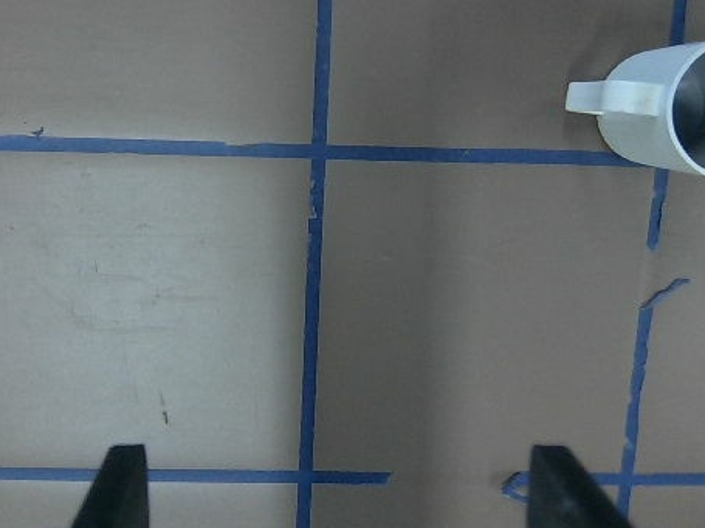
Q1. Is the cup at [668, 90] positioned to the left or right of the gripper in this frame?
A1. right

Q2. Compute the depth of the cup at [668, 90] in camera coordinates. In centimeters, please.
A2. ~39.7 centimetres

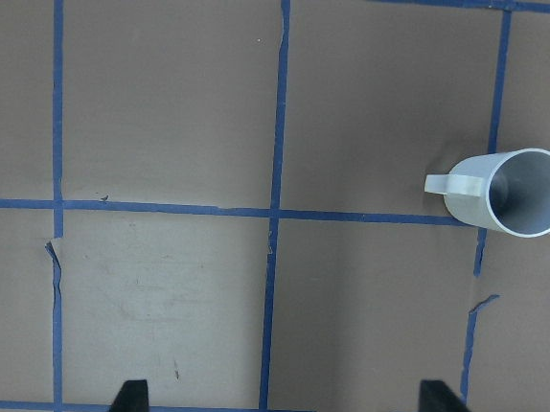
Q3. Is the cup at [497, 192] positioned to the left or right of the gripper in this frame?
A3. right

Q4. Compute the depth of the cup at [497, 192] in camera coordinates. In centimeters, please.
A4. ~50.2 centimetres

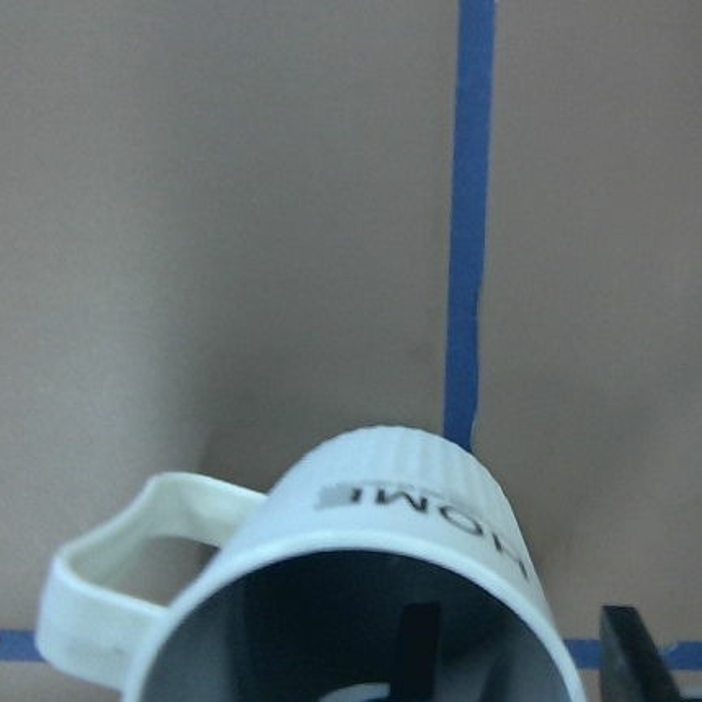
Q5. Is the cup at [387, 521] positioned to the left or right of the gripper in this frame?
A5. left

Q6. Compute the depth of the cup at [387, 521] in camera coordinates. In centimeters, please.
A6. ~15.6 centimetres

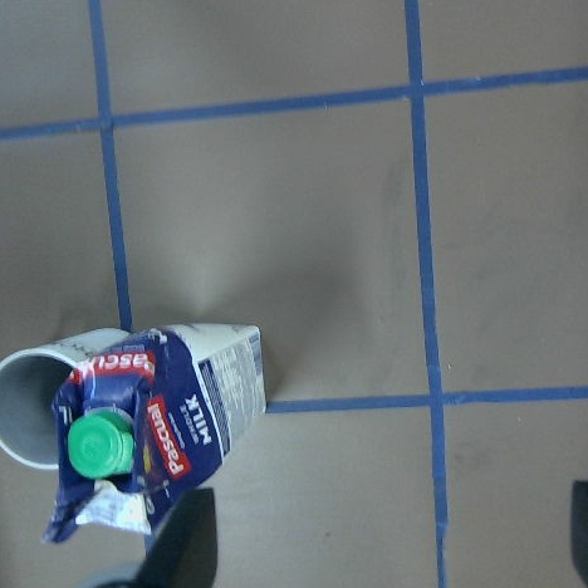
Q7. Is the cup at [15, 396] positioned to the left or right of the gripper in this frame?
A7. left

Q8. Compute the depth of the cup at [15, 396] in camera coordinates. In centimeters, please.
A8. ~41.5 centimetres

